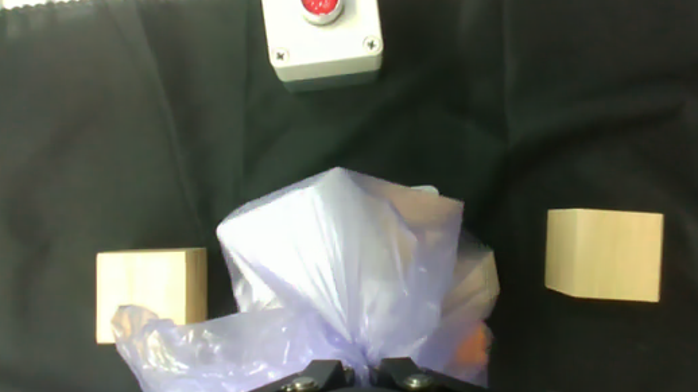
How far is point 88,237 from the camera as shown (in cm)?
46.8

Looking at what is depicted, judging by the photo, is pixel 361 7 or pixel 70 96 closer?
pixel 361 7

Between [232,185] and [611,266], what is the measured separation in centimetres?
27.9

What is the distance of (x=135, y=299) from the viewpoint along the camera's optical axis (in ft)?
1.353

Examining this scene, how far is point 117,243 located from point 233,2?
0.668 ft

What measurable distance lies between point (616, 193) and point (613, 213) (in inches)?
2.33

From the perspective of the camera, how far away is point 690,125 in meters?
0.462

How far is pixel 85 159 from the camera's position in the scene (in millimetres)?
470

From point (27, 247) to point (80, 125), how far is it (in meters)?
0.099

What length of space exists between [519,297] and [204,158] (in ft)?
0.864

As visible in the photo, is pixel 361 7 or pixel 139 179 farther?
pixel 139 179

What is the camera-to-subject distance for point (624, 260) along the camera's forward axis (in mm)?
409

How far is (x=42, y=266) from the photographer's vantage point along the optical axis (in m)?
0.467

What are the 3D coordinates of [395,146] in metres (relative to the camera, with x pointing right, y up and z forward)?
(0.036, 0.038, 0.467)

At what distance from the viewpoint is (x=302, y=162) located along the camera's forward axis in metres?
0.467

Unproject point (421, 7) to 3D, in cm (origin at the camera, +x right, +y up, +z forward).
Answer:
(5.6, 14.6, 47.1)

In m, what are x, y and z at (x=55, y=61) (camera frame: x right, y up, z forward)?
(-0.222, 0.102, 0.474)

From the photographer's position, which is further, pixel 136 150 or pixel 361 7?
pixel 136 150

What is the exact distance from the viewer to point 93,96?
1.549 ft

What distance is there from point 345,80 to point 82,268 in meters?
0.242

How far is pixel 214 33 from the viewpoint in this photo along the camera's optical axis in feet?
1.550
